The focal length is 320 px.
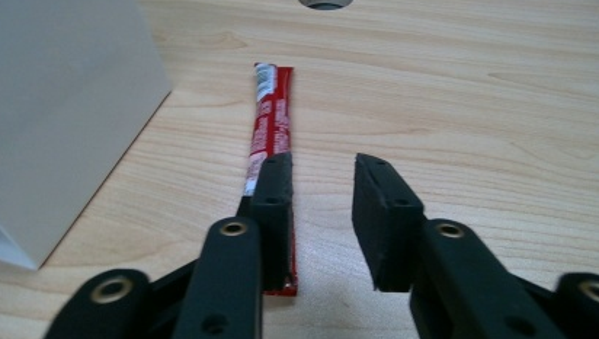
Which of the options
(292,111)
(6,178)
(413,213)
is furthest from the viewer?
(292,111)

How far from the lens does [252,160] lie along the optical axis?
164 millimetres

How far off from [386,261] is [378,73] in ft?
0.54

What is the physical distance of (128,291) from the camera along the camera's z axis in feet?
0.18

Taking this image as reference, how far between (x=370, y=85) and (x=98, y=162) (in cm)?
16.4

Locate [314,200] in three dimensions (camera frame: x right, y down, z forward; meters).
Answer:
(0.007, 0.015, 0.155)

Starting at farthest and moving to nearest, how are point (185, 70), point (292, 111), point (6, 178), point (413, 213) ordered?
1. point (185, 70)
2. point (292, 111)
3. point (6, 178)
4. point (413, 213)

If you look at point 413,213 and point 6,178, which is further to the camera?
point 6,178

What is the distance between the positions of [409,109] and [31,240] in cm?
20.1

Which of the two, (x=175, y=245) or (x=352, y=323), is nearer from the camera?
(x=352, y=323)

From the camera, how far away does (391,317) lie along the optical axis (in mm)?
123

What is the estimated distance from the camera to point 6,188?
4.63 inches

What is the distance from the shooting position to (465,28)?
24.6 centimetres

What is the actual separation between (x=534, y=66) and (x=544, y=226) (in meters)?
0.13

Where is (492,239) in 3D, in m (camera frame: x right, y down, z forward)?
(0.086, 0.031, 0.141)

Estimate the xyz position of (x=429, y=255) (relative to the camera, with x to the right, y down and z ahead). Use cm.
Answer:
(2.8, 1.8, 6.7)

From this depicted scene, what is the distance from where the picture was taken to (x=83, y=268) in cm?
13.7

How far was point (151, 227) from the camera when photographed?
148mm

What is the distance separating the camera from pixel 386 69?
0.22m

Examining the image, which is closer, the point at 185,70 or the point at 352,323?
the point at 352,323

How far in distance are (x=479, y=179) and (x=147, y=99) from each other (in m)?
0.19

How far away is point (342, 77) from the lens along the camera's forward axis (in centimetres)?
21.3

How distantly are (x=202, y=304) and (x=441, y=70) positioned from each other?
218mm
